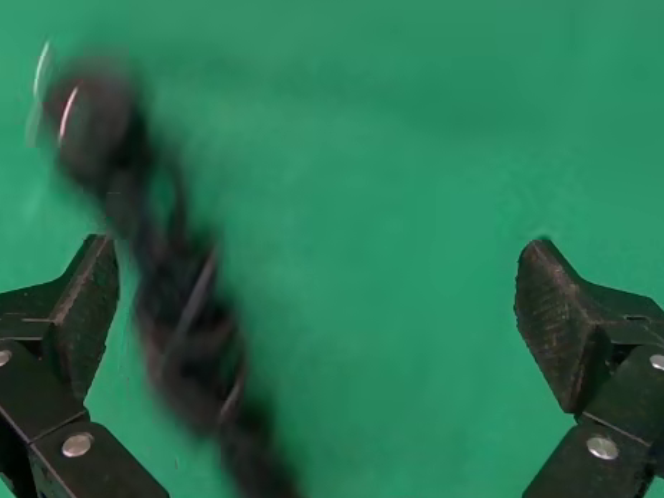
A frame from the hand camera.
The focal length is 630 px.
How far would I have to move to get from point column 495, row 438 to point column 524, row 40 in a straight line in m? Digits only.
0.163
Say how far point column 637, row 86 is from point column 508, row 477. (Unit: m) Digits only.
0.168
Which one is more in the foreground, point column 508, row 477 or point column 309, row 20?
point column 309, row 20
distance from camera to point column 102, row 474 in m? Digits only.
0.082
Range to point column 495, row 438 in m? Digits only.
0.273
